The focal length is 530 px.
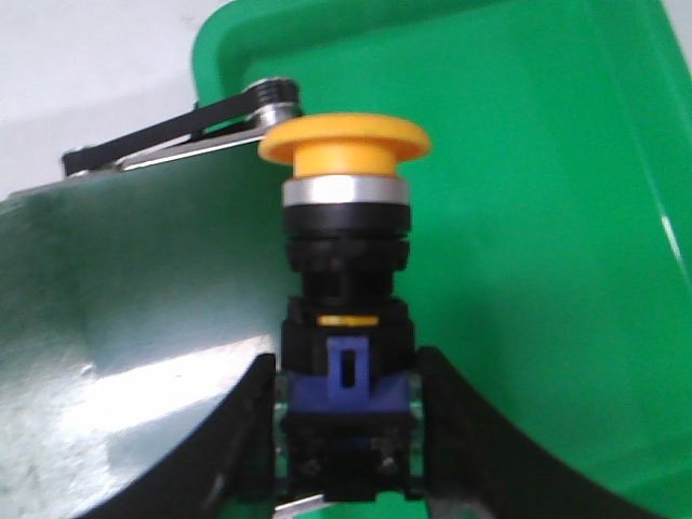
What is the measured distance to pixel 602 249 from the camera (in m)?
0.30

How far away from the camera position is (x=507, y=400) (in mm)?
284

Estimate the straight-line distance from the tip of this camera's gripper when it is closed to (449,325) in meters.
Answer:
0.18

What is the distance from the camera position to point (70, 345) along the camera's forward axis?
0.22 meters

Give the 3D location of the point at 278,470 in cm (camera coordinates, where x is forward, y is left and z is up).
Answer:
(7.1, 0.9, -3.0)

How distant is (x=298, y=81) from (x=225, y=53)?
0.146 feet

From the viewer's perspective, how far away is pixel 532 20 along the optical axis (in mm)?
324

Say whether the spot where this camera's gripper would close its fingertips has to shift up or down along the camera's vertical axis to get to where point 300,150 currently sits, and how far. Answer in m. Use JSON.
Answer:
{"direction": "up", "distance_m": 0.052}

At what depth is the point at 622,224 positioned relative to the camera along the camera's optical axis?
0.30m

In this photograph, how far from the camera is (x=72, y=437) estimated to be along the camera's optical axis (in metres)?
0.21

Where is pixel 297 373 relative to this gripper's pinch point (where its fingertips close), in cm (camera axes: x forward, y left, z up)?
(-1.5, 1.1, 0.8)

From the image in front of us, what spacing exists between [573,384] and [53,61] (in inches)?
13.51

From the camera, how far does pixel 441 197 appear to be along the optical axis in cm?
30.3

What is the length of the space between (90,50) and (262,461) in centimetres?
31.0

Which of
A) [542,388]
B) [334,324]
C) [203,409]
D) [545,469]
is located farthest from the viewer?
[542,388]

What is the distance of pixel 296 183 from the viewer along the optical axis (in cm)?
11.1

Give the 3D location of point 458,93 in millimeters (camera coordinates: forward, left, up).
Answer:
(315, -68, 90)

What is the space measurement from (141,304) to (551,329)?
211 mm

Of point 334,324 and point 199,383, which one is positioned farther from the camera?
point 199,383

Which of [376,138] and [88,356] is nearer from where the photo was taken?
[376,138]

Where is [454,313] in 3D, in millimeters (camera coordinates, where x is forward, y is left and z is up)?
(291, -61, -36)

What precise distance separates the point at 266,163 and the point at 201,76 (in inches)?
2.98

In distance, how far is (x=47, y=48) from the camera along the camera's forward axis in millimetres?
312

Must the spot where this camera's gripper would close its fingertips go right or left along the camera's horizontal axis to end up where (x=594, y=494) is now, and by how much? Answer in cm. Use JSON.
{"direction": "right", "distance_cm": 2.7}

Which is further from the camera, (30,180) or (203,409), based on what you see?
(30,180)

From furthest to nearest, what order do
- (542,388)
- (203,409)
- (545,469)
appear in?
(542,388)
(203,409)
(545,469)

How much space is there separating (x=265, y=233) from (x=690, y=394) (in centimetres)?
24.4
